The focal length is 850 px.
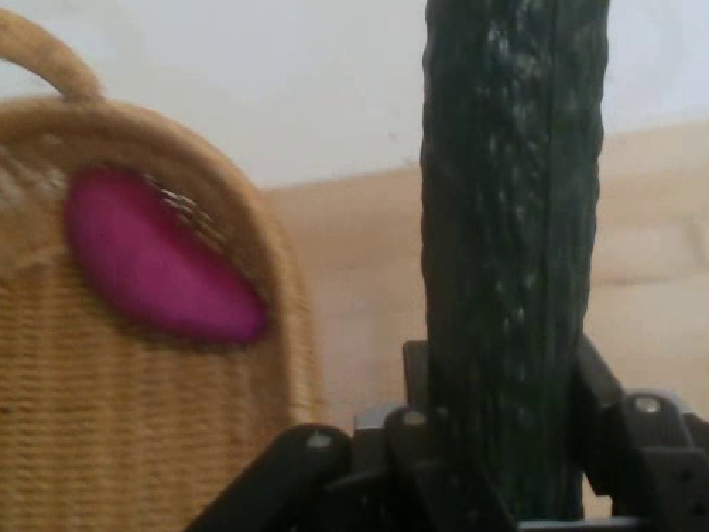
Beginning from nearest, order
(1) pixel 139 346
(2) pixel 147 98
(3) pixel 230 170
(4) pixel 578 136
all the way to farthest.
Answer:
(4) pixel 578 136 → (3) pixel 230 170 → (1) pixel 139 346 → (2) pixel 147 98

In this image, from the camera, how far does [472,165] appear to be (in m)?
0.145

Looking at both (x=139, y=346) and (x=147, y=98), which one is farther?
(x=147, y=98)

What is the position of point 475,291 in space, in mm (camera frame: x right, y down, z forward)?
(21, 4, 149)

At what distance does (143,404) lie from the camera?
38.4 cm

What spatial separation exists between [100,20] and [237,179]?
7.22 inches

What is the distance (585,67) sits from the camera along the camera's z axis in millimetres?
142

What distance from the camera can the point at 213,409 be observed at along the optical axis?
1.237ft

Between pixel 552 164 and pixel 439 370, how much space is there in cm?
4.3

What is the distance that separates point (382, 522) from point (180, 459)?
0.827ft

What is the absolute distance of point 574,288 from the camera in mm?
151

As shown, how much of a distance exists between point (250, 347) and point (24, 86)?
7.97 inches

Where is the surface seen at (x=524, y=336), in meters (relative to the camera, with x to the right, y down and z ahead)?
(0.029, 0.012, 0.149)

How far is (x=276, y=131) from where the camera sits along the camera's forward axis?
41.7 cm

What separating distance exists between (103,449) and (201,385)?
51 millimetres

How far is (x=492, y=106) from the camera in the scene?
14.1 cm

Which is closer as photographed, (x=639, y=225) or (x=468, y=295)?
(x=468, y=295)

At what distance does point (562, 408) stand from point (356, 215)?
248 millimetres

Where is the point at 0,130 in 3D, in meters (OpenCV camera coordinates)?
(-0.154, -0.059, 0.373)

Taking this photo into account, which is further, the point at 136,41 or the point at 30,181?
the point at 136,41

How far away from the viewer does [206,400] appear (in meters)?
0.380

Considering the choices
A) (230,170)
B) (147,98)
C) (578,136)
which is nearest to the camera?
(578,136)

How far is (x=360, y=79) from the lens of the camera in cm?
41.6
